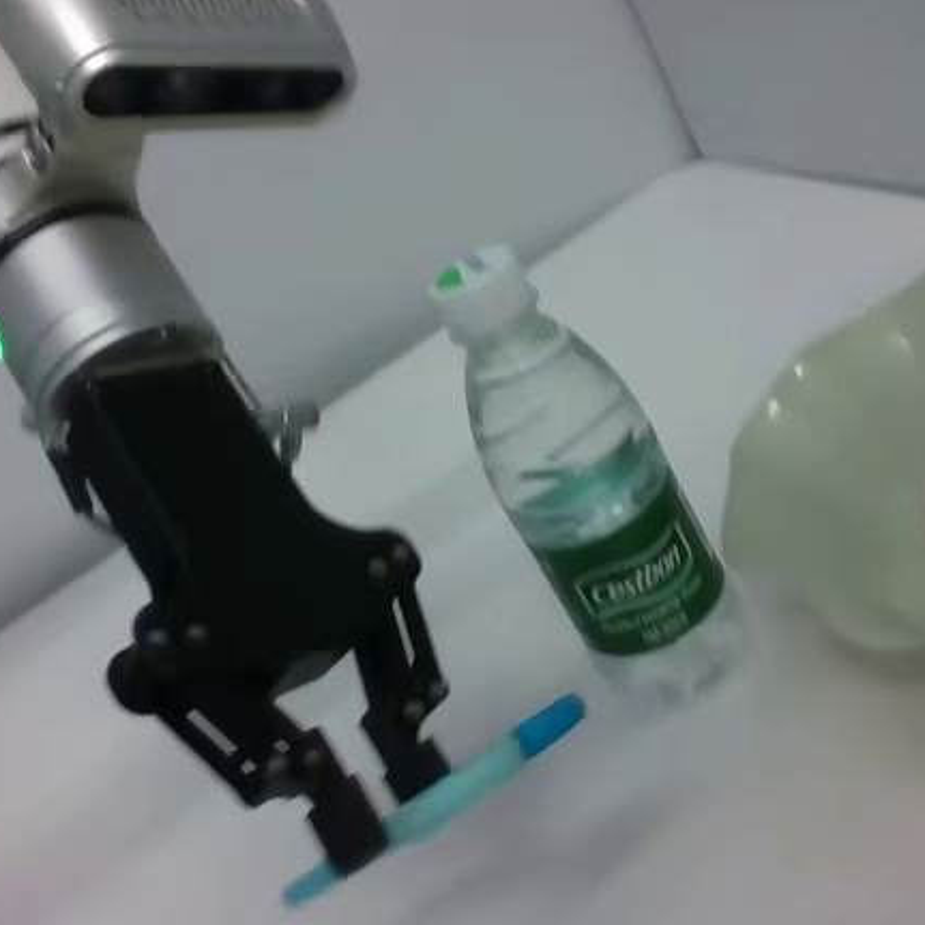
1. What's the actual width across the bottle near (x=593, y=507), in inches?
2.3 in.
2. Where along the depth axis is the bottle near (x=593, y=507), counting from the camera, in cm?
43.5 cm.
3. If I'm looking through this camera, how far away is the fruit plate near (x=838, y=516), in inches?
19.2 in.
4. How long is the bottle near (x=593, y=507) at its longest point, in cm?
18.1 cm.
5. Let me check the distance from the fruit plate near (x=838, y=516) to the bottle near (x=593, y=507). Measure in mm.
110 mm.
